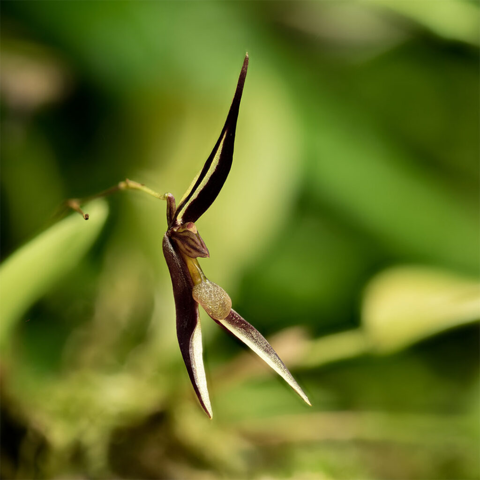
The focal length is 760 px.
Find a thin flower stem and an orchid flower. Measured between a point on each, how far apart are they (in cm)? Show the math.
Thin flower stem: at (112, 190), depth ≈ 4.3 cm
Orchid flower: at (194, 275), depth ≈ 3.9 cm
Difference in the image plane ≈ 0.7 cm
Depth difference = 4.3 − 3.9 = 0.4 cm
Total distance = √(difference in the image plane² + depth difference²) = √(0.7² + 0.4²) = 0.8 cm
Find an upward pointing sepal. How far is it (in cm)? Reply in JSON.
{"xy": [213, 164], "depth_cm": 3.7}
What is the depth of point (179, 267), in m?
0.039
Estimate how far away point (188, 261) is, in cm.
3.9
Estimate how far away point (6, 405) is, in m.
0.056
